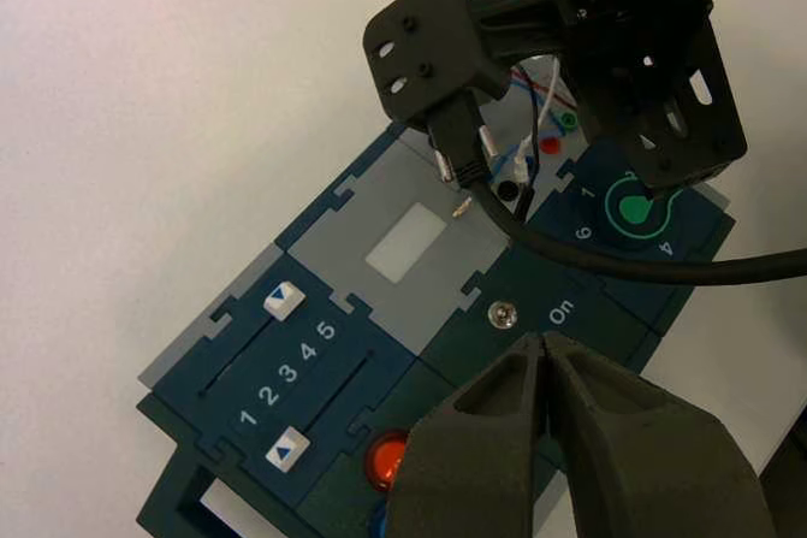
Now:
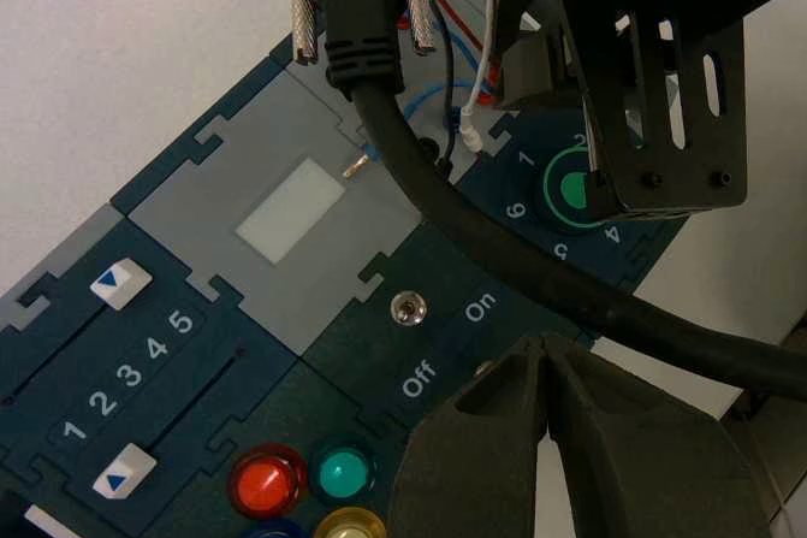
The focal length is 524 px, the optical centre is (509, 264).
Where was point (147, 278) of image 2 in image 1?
[302, 296]
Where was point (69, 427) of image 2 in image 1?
[244, 415]
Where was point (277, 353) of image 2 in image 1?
[399, 353]
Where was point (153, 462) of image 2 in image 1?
[307, 443]
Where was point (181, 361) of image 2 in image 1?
[326, 361]
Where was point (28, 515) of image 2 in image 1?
[208, 491]
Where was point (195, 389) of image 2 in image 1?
[337, 384]
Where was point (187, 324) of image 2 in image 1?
[330, 332]
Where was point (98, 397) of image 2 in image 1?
[265, 391]
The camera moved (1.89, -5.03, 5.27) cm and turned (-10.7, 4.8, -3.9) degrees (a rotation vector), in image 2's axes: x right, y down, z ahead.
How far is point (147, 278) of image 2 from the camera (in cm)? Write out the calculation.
Match in image 1: (302, 296)
Lens distortion: small
Without the rotation = (302, 296) rotated by (10.7, -4.8, 3.9) degrees = (249, 181)
Parallax in x = 249 − 147 = 102 px
Pixels from centre = 249 − 509 = -260 px
Depth = (focal length × move right − pixels from centre × move ahead) ÷ parallax = (524 × 1.89 − (-260) × 5.27) ÷ 102 = (990.36 − (-1370.2)) ÷ 102 = 2360.56 ÷ 102 = 23.1 cm
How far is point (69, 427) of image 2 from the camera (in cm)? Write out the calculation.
Match in image 1: (244, 415)
Lens distortion: small
Without the rotation = (244, 415) rotated by (10.7, -4.8, 3.9) degrees = (190, 298)
Parallax in y = 298 − 427 = -129 px
Pixels from centre = 298 − 264 = 34 px
Depth = (focal length × move down − pixels from centre × move ahead) ÷ parallax = (524 × (-5.03) − 34 × 5.27) ÷ (-129) = (-2635.72 − 179.18) ÷ (-129) = -2814.9 ÷ (-129) = 21.8 cm
